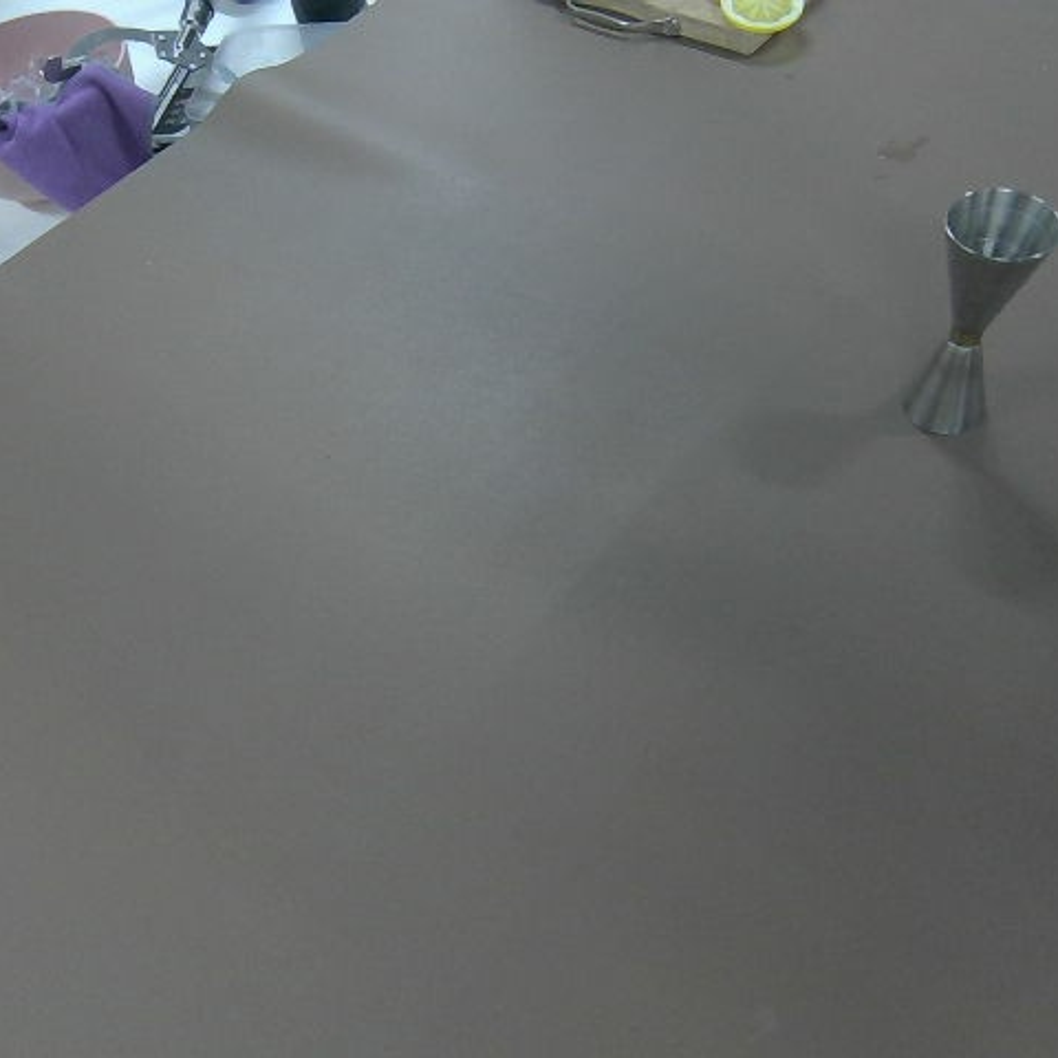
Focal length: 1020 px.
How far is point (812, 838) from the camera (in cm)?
41.4
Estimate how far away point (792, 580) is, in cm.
48.2
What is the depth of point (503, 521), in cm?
52.3
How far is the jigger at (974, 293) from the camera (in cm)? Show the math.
Real span ≈ 12.0 cm
Endpoints: (918, 426), (1018, 192)
Apparent span = √((1018 - 918)² + (426 - 192)²) = 254 px
Depth = focal length · real span / apparent span = 1020 · 12.0 / 254 = 48.2 cm
